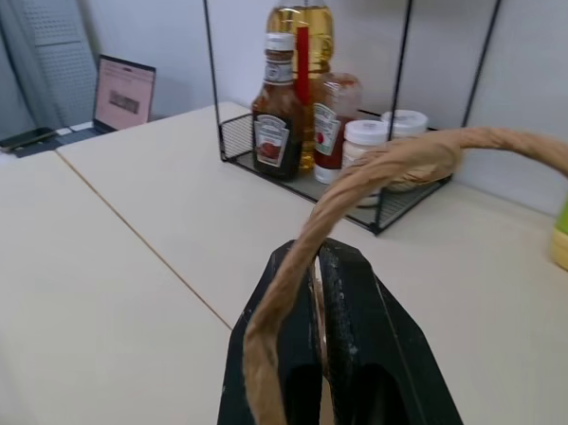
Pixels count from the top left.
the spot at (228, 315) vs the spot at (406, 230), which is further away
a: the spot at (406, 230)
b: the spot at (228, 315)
a
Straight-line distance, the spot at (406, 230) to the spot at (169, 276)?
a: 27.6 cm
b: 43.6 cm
a
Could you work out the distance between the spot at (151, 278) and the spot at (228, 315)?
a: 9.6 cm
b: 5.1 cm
a
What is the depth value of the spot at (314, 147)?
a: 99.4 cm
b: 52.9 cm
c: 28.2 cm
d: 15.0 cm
b
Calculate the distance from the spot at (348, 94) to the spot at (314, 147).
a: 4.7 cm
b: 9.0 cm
b
